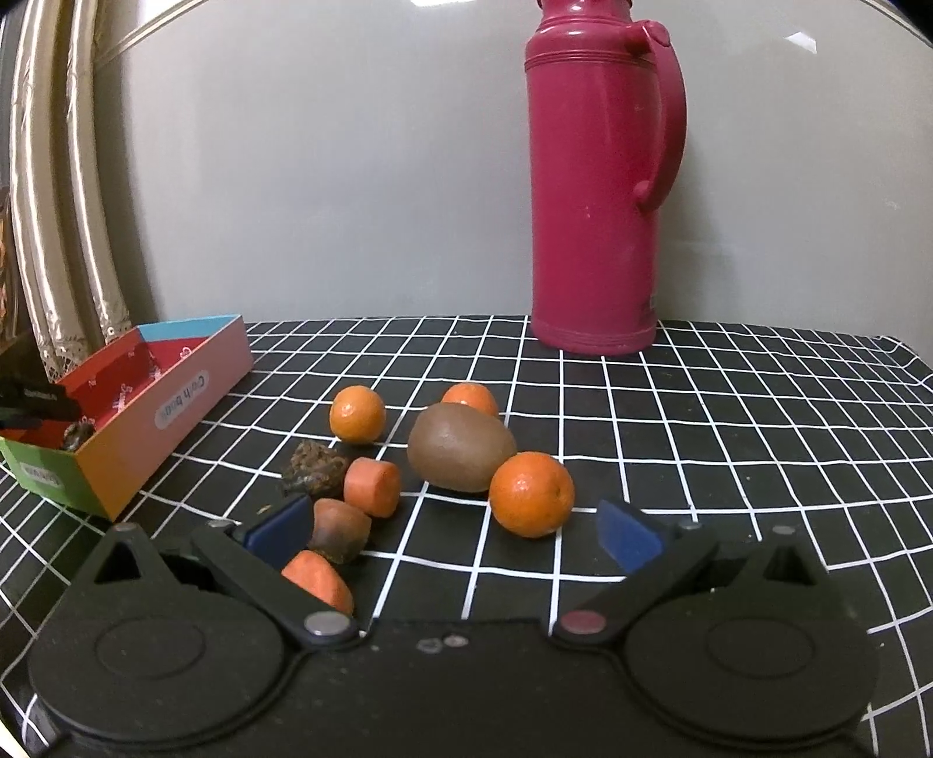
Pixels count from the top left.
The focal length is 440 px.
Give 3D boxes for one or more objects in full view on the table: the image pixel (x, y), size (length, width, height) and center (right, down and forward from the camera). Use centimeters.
- orange fruit: [532, 494]; [4.1, 2.7, 4.0]; [3.2, 6.2, 20.2] cm

